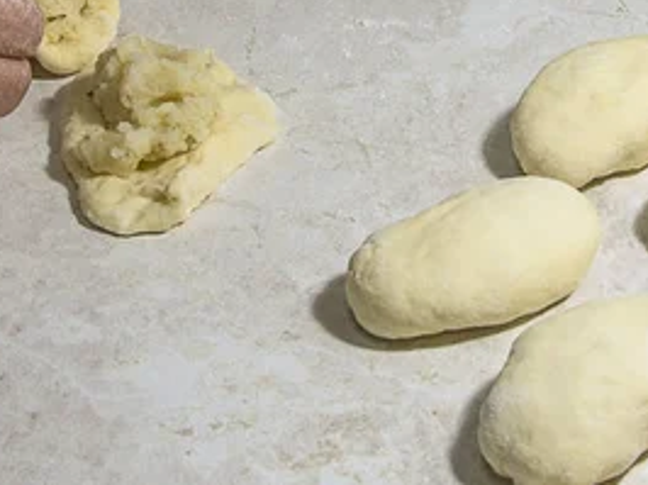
Teleop here, how wide is the raw dough bun near [473, 259] so I can set the jaws?
Answer: 5 centimeters
Estimate depth: the raw dough bun near [473, 259].
Answer: 102 centimeters
Please tell me how long the raw dough bun near [473, 259] is.
Answer: 11 centimeters
